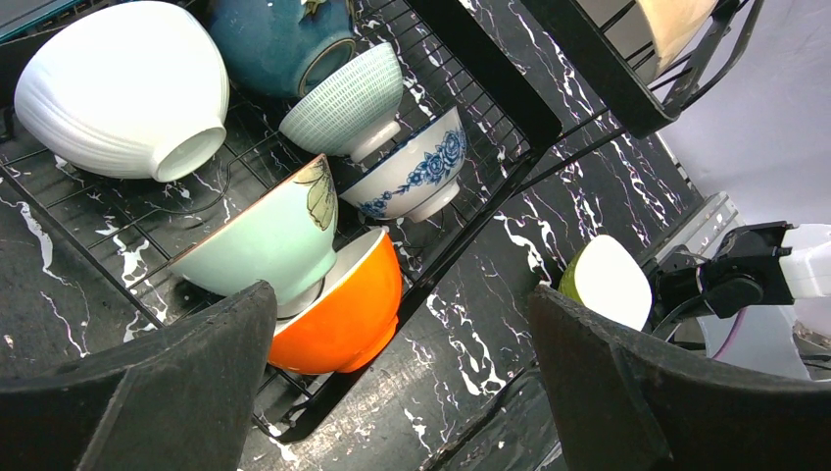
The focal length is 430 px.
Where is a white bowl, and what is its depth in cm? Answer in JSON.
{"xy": [408, 186], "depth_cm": 30.2}
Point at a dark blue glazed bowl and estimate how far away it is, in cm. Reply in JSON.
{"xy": [284, 41], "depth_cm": 28.9}
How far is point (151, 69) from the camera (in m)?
0.23
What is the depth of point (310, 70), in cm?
30.4
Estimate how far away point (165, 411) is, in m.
0.08
